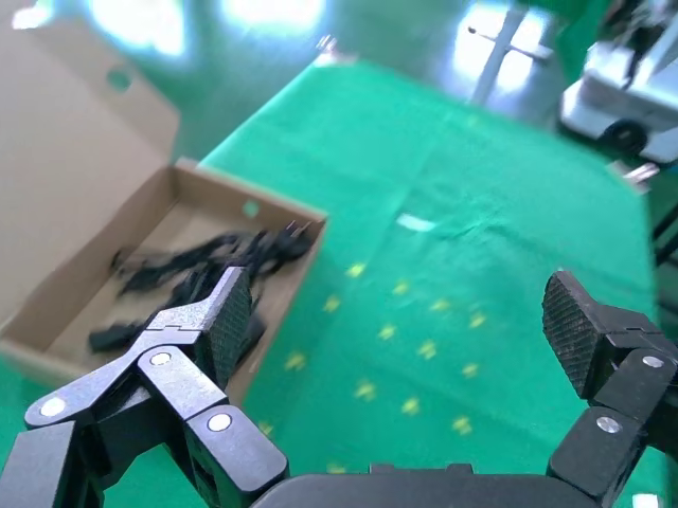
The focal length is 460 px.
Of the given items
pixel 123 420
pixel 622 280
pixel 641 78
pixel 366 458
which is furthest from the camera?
pixel 641 78

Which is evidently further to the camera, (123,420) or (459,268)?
(459,268)

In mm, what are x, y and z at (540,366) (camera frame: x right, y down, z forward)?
(195, 109, 430)

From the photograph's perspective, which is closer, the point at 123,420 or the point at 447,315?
the point at 123,420

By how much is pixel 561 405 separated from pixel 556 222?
24.7cm

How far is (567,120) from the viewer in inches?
71.39

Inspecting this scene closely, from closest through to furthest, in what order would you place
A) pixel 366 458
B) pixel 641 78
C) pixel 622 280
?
pixel 366 458 < pixel 622 280 < pixel 641 78

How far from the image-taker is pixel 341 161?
1.905 feet

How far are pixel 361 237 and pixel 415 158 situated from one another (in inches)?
6.53

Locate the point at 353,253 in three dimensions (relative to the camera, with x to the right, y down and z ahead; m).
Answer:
(0.016, 0.000, 0.490)

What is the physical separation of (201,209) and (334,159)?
7.20 inches

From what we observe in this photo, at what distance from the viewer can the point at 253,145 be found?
1.896 ft

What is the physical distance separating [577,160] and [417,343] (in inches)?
16.58

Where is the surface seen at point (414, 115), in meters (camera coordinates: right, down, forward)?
(0.111, -0.202, 0.669)

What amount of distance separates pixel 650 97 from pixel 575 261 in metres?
1.434

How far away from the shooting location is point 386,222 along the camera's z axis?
1.718ft

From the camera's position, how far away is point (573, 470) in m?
0.070

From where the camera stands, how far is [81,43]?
1.311ft

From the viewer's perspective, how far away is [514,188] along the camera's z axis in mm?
593

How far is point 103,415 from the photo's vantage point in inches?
3.78

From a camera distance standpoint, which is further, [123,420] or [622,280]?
[622,280]

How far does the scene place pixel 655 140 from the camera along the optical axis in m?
1.687

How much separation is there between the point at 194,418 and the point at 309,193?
463mm
